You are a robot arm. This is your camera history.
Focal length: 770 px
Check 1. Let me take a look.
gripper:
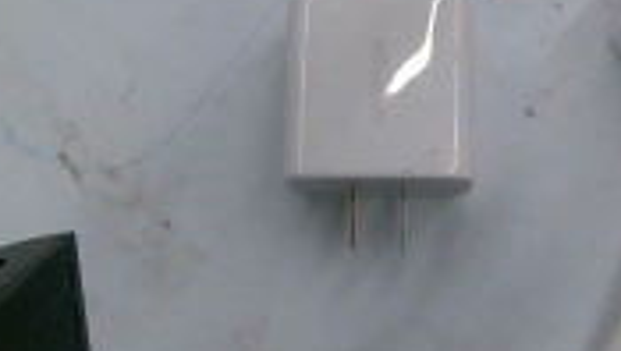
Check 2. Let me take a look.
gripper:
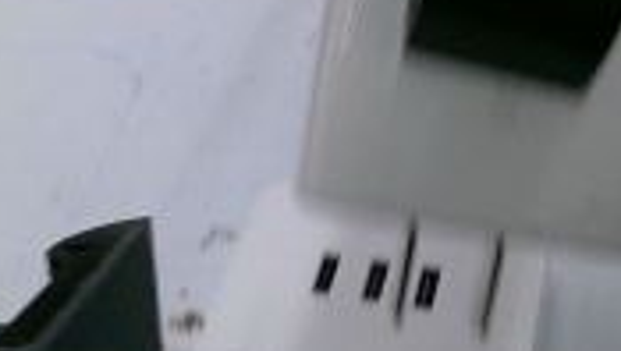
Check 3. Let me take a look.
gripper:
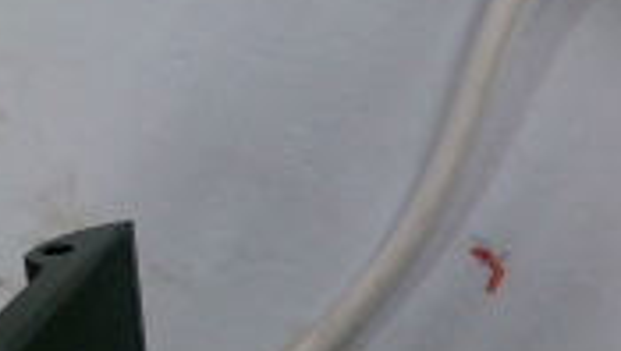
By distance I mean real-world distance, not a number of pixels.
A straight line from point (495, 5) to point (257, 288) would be 85 mm long.
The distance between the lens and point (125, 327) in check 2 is 95 mm.
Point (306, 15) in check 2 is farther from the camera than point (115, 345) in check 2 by 247 mm.
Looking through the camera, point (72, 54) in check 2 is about 357 mm away.
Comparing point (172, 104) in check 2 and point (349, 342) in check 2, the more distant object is point (172, 104) in check 2.
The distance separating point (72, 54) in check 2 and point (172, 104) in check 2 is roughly 68 mm.
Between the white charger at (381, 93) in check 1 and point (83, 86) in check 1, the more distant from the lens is point (83, 86) in check 1.
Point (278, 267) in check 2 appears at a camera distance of 214 mm.
